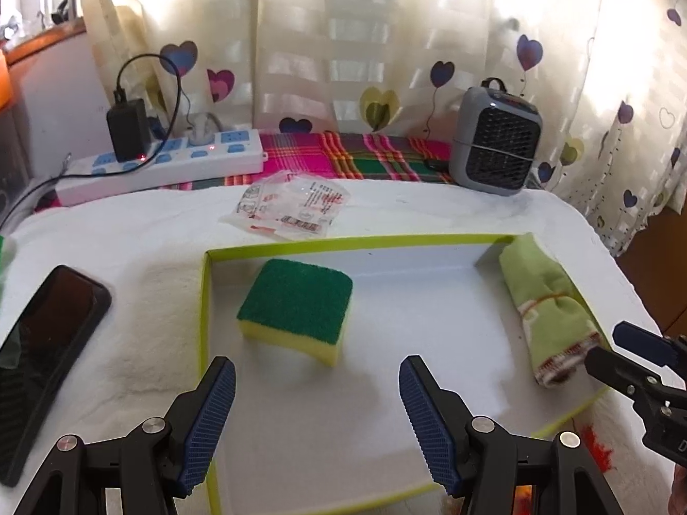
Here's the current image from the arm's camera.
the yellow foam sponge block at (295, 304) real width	5.4 cm
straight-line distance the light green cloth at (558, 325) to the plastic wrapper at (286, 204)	22.4 cm
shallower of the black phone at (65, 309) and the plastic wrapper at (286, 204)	The black phone
